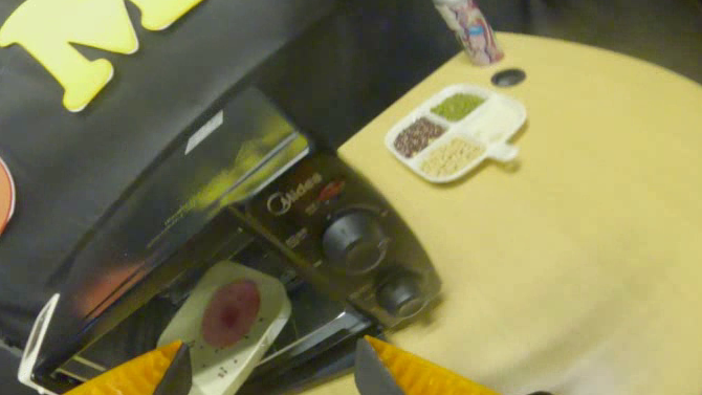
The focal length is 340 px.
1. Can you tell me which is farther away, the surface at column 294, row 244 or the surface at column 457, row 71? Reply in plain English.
Of the surface at column 294, row 244 and the surface at column 457, row 71, the more distant from the viewpoint is the surface at column 457, row 71.
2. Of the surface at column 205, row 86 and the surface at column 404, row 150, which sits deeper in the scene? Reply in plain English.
Out of the surface at column 205, row 86 and the surface at column 404, row 150, the one further from the camera is the surface at column 205, row 86.
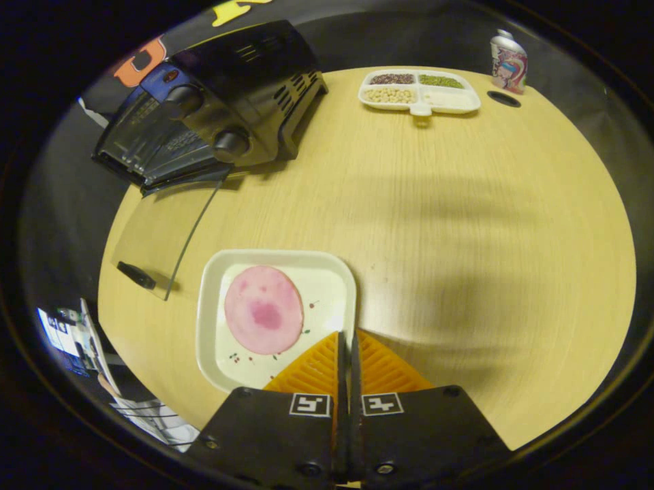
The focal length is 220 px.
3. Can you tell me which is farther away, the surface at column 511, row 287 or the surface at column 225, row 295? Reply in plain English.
Of the surface at column 511, row 287 and the surface at column 225, row 295, the more distant from the viewpoint is the surface at column 225, row 295.
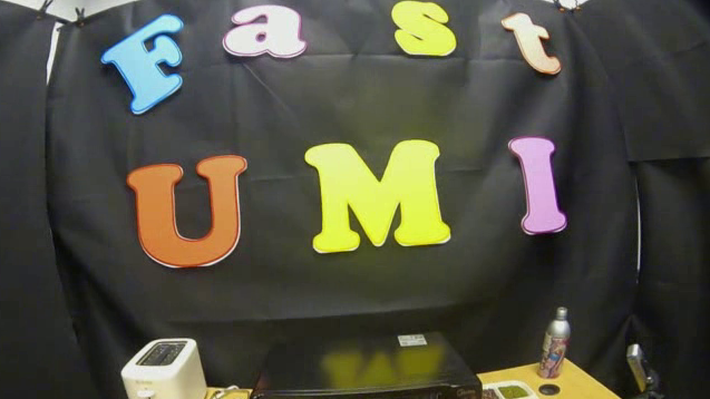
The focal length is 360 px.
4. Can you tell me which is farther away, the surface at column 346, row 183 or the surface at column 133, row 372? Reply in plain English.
Of the surface at column 346, row 183 and the surface at column 133, row 372, the more distant from the viewpoint is the surface at column 346, row 183.
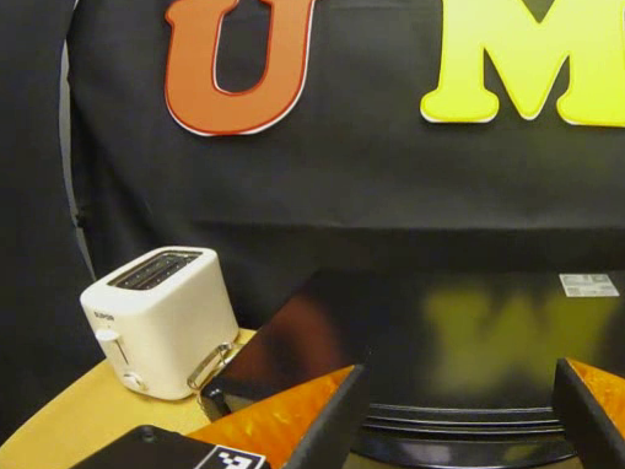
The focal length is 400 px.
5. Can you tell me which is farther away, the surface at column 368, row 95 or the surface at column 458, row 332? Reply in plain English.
Of the surface at column 368, row 95 and the surface at column 458, row 332, the more distant from the viewpoint is the surface at column 368, row 95.
